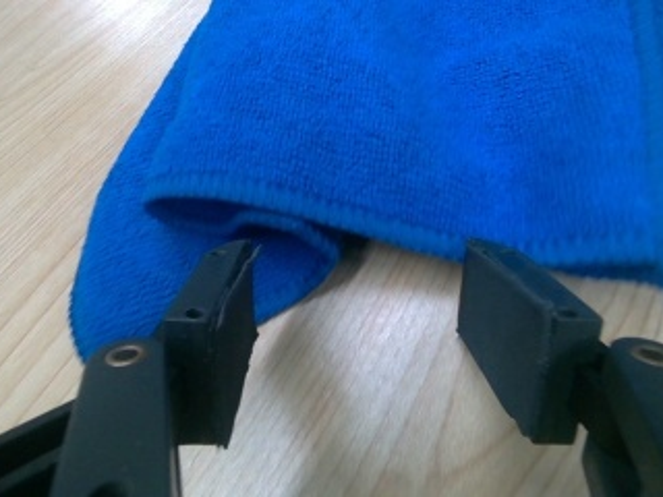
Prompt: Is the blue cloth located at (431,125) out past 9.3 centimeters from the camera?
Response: yep

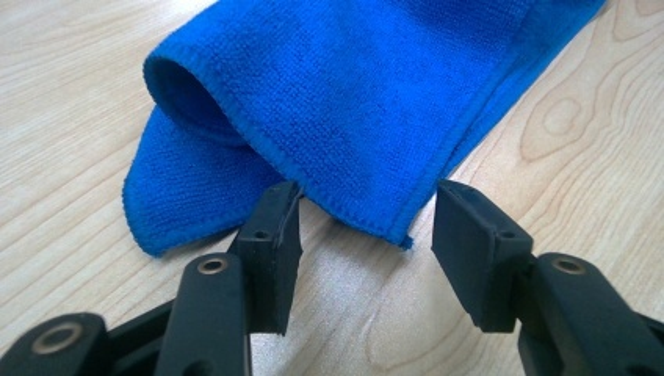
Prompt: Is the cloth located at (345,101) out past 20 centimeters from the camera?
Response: nope

